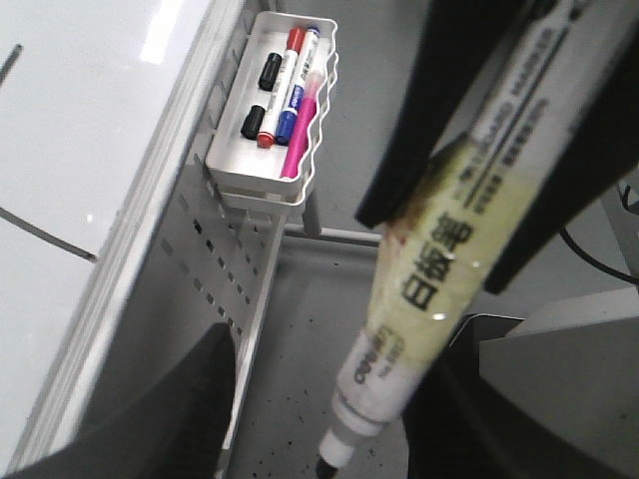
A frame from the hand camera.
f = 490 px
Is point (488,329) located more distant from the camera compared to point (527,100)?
yes

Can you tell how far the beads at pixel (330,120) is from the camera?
can't see any beads

